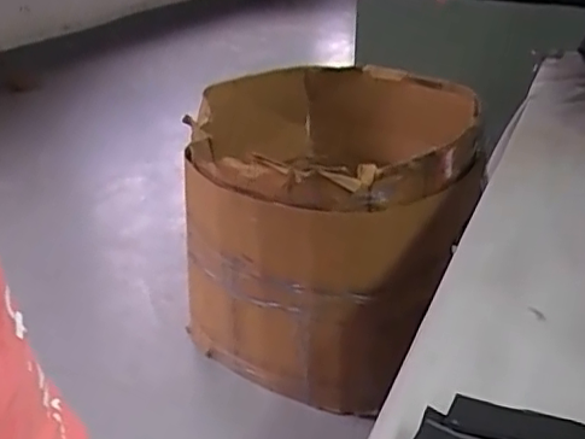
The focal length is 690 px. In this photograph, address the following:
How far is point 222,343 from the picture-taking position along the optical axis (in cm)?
180.2

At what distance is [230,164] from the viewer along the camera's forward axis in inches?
59.12

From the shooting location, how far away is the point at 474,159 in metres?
1.660

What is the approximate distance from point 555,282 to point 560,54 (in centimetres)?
126.8

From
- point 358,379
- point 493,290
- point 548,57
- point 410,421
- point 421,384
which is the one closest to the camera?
point 410,421

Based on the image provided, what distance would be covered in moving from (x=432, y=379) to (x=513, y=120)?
0.829 meters

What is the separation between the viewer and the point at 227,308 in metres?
1.720

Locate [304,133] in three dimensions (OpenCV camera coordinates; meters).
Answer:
(0.040, -0.287, 2.302)

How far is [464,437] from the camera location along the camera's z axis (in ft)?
1.563

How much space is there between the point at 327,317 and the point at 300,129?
90.3cm

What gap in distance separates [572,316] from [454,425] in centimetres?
25.3

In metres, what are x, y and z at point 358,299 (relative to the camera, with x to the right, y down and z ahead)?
(0.147, 0.177, 1.525)

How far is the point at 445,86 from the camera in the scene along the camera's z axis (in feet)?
6.584

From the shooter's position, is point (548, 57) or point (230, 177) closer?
point (230, 177)

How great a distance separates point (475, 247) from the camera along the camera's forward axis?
838 mm

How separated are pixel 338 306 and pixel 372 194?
27.5 cm

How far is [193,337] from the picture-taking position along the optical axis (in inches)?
75.82

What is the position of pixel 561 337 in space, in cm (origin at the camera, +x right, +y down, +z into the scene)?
(26.4, 11.5, 66.9)

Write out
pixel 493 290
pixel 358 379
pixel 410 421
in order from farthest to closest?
pixel 358 379 → pixel 493 290 → pixel 410 421

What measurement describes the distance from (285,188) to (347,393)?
539 millimetres

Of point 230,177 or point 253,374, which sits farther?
point 253,374

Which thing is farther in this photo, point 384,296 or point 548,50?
point 548,50

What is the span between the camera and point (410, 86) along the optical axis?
1992mm
